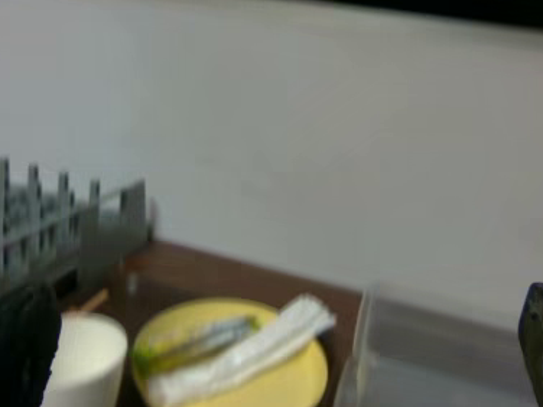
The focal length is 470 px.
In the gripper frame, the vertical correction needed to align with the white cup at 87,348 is 0.215 metres down.
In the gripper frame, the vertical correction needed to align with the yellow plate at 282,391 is 0.311 metres down.
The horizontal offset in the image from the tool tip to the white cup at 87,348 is 0.152 metres left.
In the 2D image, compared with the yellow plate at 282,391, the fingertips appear higher.
